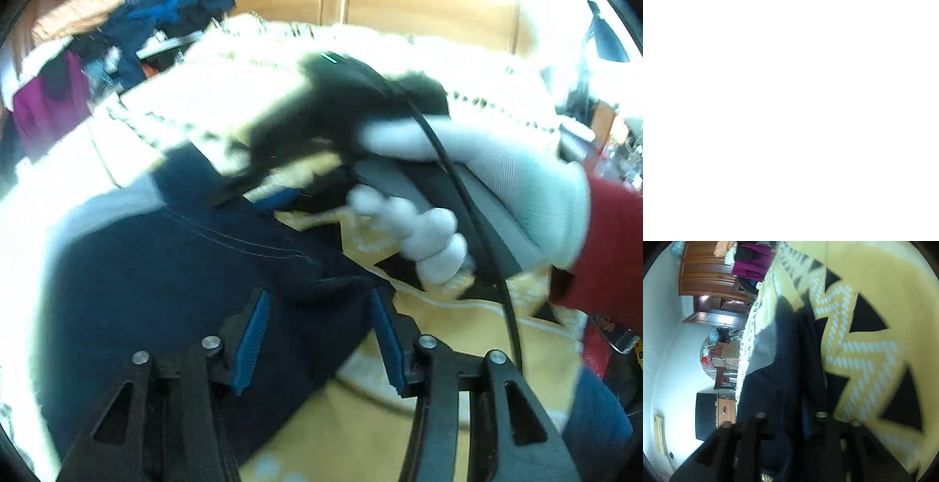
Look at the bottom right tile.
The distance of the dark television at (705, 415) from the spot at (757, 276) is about two hundred nine centimetres.
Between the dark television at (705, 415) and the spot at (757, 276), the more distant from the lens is the dark television at (705, 415).
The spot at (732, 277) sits one hundred twenty-seven centimetres from the camera.
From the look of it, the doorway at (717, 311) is two hundred ten centimetres from the camera.
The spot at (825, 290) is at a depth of eleven centimetres.
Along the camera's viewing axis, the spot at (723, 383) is one hundred seventy-six centimetres out.
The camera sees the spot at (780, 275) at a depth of thirty-two centimetres.
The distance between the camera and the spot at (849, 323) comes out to eight centimetres.
